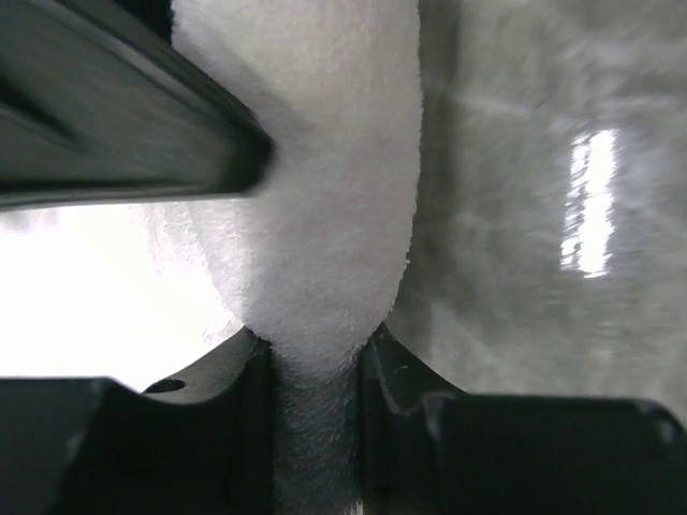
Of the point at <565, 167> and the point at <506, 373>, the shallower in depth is the point at <565, 167>.
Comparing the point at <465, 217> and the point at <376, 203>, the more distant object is the point at <465, 217>.
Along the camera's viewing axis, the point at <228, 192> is 8.3 cm out.
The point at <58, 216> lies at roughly 20.1 cm from the camera.
